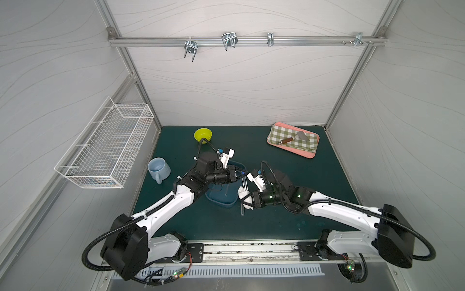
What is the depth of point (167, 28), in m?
0.800
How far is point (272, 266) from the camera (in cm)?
72.4
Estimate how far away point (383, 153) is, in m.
0.808
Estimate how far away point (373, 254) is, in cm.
49.5
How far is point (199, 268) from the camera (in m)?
0.718
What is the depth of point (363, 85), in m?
0.932
